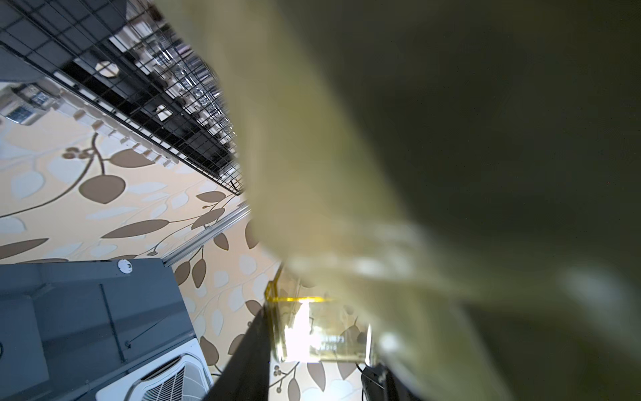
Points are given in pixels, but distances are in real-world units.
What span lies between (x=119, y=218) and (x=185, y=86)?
1.985 ft

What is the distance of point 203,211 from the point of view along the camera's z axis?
821 mm

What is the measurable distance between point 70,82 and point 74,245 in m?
0.712

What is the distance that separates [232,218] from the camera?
94.3 cm

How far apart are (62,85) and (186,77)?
0.085 metres

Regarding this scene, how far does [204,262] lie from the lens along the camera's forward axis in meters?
0.966

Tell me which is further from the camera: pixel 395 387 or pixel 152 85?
pixel 152 85

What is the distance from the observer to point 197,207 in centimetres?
77.5

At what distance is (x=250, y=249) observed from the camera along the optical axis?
93.2 centimetres

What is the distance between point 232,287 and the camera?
92.1 centimetres

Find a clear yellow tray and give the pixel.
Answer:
[322, 333]

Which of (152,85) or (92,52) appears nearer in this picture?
(92,52)

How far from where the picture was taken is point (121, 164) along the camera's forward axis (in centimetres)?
47.2

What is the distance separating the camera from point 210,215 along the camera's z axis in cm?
88.0

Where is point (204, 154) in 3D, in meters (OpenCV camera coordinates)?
(-0.171, -0.056, 0.316)

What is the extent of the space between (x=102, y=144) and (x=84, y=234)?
0.354 meters

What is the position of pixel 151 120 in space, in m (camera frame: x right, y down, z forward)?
(-0.181, -0.074, 0.232)

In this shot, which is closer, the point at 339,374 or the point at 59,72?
the point at 59,72
